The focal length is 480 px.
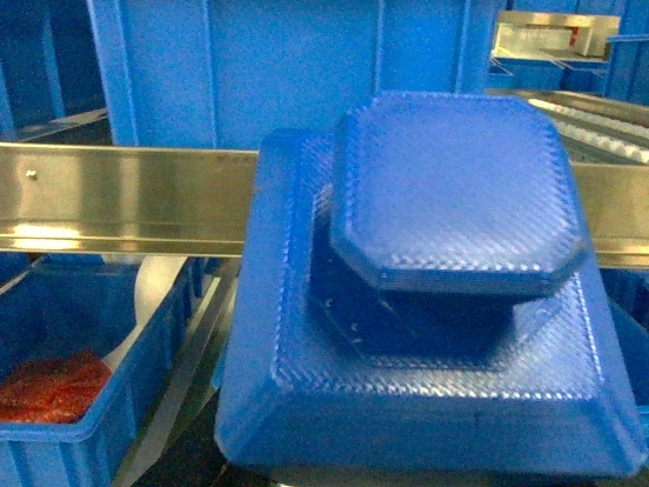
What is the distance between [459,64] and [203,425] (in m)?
0.371

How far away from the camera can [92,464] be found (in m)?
0.682

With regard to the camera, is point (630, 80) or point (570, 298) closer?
point (570, 298)

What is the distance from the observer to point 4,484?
677 mm

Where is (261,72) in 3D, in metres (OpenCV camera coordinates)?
(-0.050, -0.136, 0.381)

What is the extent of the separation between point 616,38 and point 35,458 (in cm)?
138.5

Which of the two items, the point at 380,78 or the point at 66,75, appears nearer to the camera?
the point at 380,78

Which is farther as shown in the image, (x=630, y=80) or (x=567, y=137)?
(x=630, y=80)

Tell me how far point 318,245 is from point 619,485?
51 mm

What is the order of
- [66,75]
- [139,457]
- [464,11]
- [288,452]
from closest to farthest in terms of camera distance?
1. [288,452]
2. [464,11]
3. [66,75]
4. [139,457]

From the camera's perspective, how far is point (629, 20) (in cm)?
114.2

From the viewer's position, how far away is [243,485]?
6.9 centimetres

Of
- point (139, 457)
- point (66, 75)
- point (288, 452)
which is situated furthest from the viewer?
point (139, 457)

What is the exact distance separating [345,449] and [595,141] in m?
0.846

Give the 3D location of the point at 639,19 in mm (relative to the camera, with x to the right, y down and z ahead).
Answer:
(764, -546, 1115)

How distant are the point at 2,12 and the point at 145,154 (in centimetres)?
22.7

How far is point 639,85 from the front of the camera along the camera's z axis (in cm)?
111.7

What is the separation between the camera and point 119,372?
742 mm

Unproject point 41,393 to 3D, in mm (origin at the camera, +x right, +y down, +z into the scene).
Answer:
(-508, 271, 878)

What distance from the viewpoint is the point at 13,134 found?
46.1cm

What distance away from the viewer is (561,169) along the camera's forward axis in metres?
0.059

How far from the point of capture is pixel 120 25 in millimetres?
365
